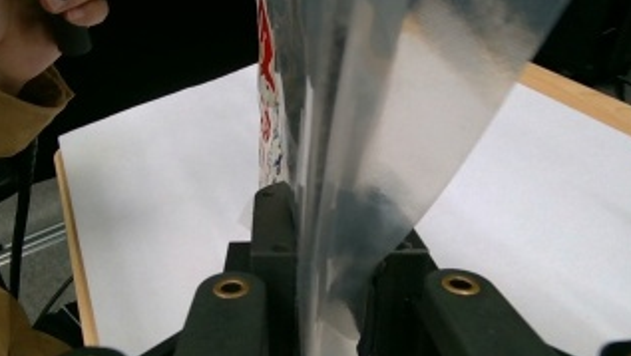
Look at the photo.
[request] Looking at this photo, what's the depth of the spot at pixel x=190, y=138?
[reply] Around 498 millimetres
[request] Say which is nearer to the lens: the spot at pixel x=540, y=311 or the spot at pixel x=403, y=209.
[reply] The spot at pixel x=403, y=209
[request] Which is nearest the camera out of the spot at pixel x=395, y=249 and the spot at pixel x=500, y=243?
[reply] The spot at pixel x=395, y=249
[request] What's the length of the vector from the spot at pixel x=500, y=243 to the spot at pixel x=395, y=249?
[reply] Around 309 millimetres
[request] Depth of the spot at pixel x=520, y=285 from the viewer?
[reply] Around 326 millimetres
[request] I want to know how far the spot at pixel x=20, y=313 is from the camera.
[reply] Around 372 millimetres
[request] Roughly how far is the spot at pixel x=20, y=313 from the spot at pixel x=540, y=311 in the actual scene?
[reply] Around 431 millimetres
